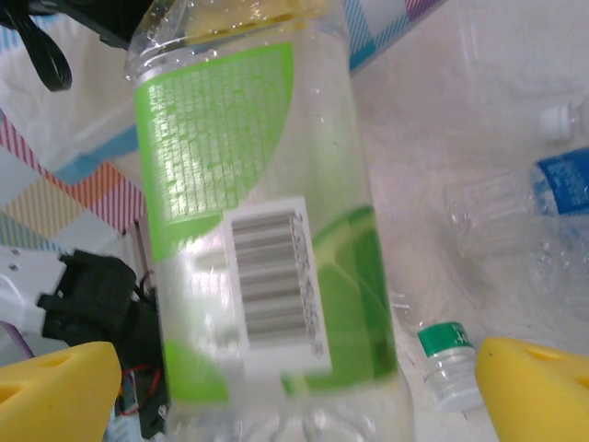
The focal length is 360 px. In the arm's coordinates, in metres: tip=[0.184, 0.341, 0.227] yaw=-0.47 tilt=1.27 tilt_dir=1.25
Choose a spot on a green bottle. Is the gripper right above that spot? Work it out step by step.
Green bottle: pixel (267, 231)
Spot straight below the gripper: (296, 358)
Error right in the picture ≈ 0.012 m (measured parallel to the ground, though from here the point appears left of the landing spot)
Error up in the picture ≈ 0.009 m
Picture right, in the arm's axes = (cos(yaw), sin(yaw)) = (cos(-0.47), sin(-0.47)) = (0.892, -0.453)
Picture up, in the arm's axes = (-sin(yaw), cos(yaw)) = (0.453, 0.892)
Move = error right × picture right + error up × picture up = 0.012 × (0.892, -0.453) + 0.009 × (0.453, 0.892) = (0.015, 0.003) m
Target = tip + move = (0.184, 0.341) + (0.015, 0.003) = (0.199, 0.344) m
Length of the move = √(0.015² + 0.003²) = 0.015 m
Lined up (within 0.02 m)? 0.015 < 0.02, so yes
